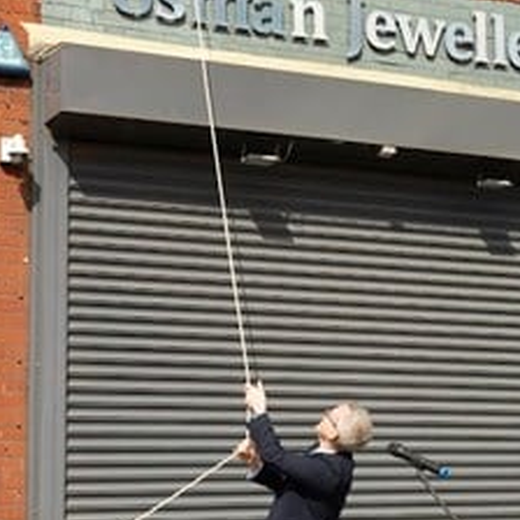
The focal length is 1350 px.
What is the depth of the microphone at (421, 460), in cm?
516.6
